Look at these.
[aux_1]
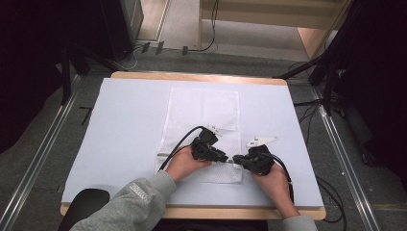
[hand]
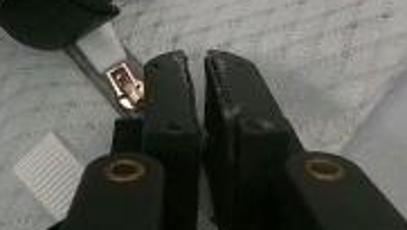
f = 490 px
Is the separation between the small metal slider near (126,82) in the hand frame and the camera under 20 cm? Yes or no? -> yes
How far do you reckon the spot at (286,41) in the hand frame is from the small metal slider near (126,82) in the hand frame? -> The distance is about 4.0 cm.
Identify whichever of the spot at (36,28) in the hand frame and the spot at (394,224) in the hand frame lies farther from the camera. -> Looks like the spot at (36,28) in the hand frame.
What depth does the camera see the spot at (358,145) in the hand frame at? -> Close to 10.8 cm.
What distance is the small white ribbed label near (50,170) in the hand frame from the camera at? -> The camera is 10.2 cm from the small white ribbed label near (50,170) in the hand frame.
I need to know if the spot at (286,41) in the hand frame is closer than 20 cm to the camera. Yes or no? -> yes
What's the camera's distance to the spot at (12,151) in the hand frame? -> Depth: 11.2 cm.
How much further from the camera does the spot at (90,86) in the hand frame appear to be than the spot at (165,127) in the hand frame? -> Roughly 4.6 cm.
